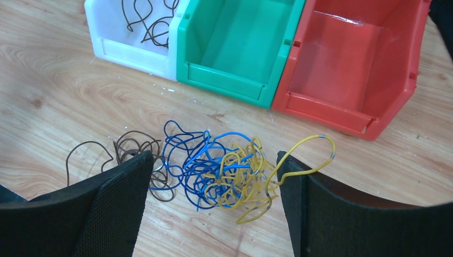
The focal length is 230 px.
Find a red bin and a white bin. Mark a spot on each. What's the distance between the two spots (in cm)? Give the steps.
Red bin: pixel (346, 85), depth ≈ 29.7 cm
White bin: pixel (118, 46), depth ≈ 28.8 cm
Offset across the image ≈ 29.7 cm
Depth offset = 29.7 − 28.8 = 0.9 cm
Total distance = √(offset across the image² + depth offset²) = √(29.7² + 0.9²) = 29.7 cm
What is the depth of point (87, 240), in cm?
7.7
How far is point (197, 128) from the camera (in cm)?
30.2
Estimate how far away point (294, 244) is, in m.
0.11
